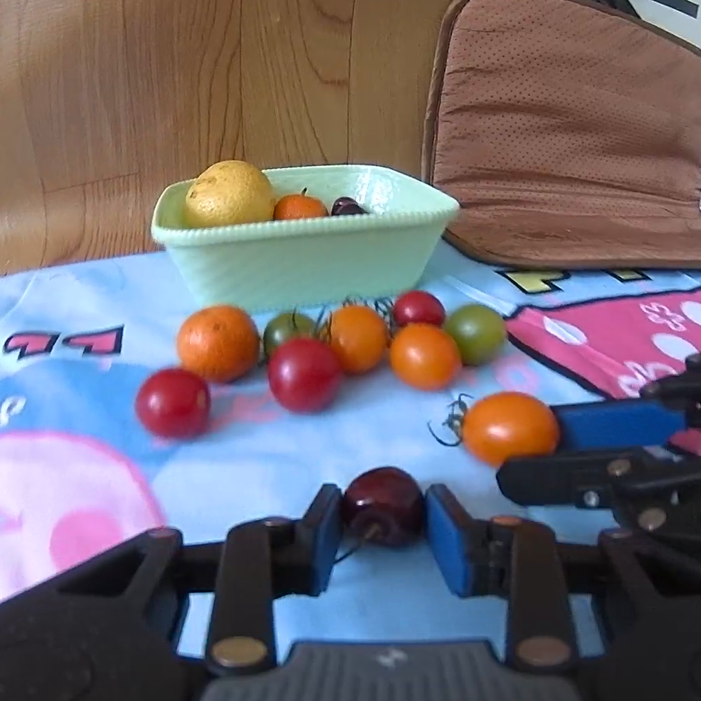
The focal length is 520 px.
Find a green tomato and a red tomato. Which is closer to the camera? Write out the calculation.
Green tomato: at (475, 328), depth ≈ 22.6 cm
Red tomato: at (303, 372), depth ≈ 19.3 cm
Depths: 19.3 < 22.6
Closer to the camera: red tomato
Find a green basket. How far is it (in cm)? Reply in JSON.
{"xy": [276, 265], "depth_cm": 25.1}
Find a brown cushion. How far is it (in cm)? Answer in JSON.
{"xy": [572, 125], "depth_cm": 42.7}
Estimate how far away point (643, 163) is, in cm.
47.5
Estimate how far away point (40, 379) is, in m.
0.210
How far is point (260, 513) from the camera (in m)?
0.163
